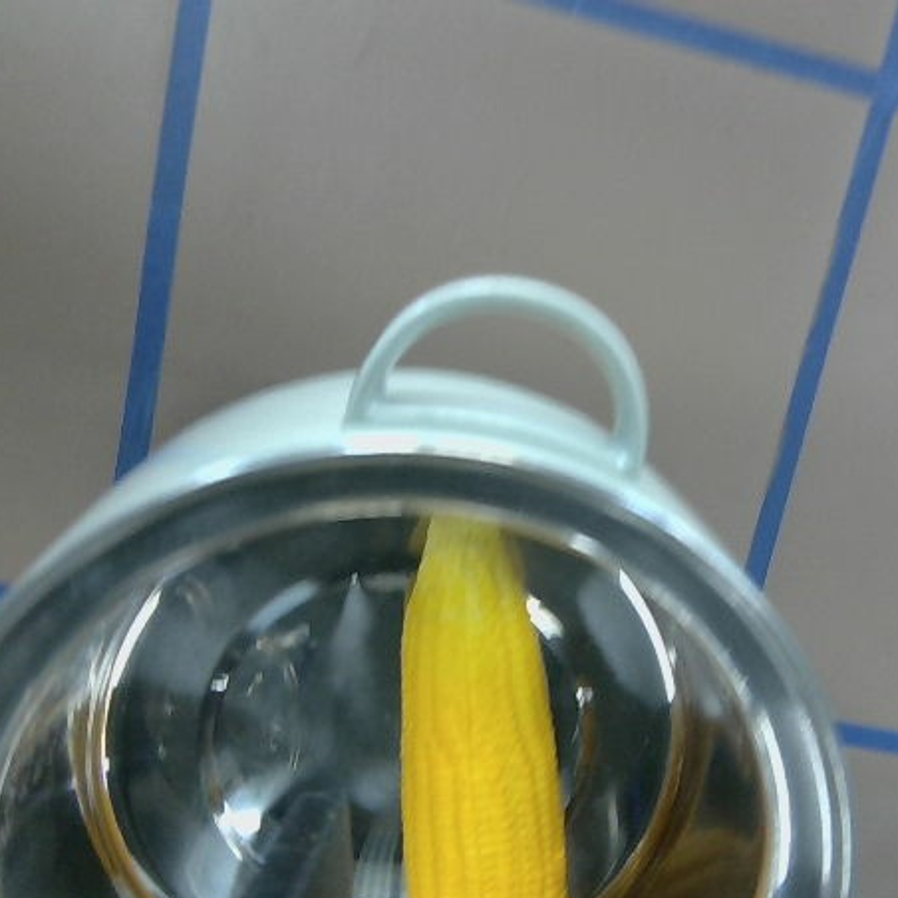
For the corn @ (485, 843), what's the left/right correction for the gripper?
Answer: 1.2 inches to the left
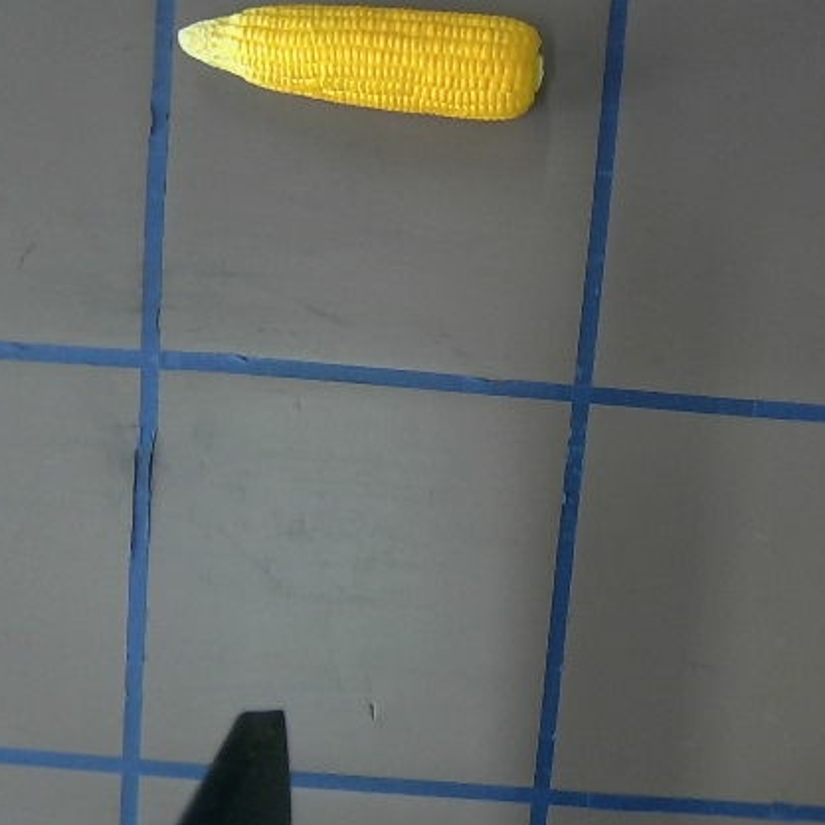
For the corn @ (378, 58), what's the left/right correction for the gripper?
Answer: 2.6 inches to the left
